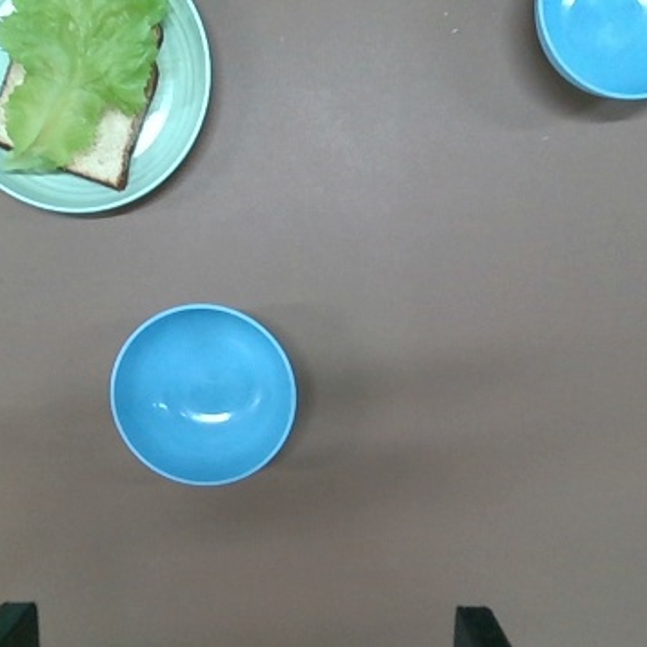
[request] Is the blue bowl located at (202, 378) thinner than 0.05 m in width?
[reply] no
[request] To be horizontally centred in the wrist-camera photo, does the blue bowl located at (202, 378) need to move right or left?
[reply] right
